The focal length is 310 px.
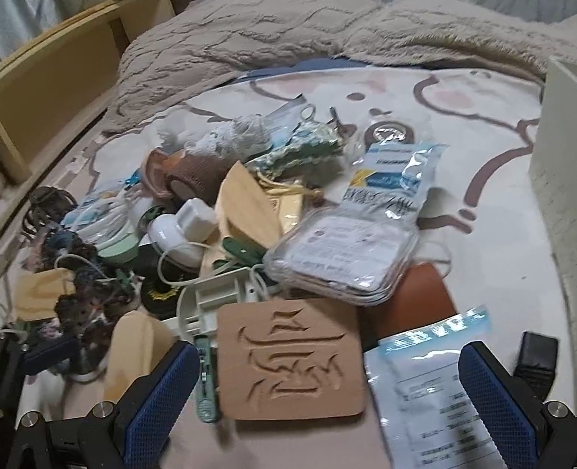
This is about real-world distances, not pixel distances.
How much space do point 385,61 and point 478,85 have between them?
0.544 feet

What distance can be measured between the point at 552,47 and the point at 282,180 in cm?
44.7

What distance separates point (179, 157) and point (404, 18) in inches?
18.08

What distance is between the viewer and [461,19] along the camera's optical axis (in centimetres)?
36.4

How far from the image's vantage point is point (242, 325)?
0.508ft

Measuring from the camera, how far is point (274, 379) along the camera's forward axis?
142 mm

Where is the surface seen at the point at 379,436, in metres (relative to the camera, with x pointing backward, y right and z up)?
(-0.126, 0.043, -0.102)

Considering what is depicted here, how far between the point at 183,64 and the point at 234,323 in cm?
53.7

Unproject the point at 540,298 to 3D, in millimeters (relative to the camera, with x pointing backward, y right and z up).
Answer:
(-142, 157, -38)

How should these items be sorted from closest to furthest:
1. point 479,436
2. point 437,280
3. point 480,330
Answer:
point 479,436
point 480,330
point 437,280

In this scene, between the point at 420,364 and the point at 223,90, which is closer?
the point at 420,364

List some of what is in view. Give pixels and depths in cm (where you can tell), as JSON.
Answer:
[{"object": "clear plastic case", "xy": [345, 256]}, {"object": "white packet", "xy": [447, 416], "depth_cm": 10.8}, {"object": "small black block", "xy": [536, 358], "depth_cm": 10.4}, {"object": "rumpled beige blanket", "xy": [328, 13], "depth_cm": 53.2}, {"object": "brown carved plaque", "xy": [290, 361], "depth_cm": 14.5}, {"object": "wooden shelf", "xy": [44, 77]}]

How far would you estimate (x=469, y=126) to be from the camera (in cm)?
27.6

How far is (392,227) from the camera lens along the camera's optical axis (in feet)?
0.569

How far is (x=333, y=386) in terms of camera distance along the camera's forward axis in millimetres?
138

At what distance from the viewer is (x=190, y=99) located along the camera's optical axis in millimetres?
511

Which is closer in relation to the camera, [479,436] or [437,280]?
[479,436]

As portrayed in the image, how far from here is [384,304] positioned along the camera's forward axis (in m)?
0.148
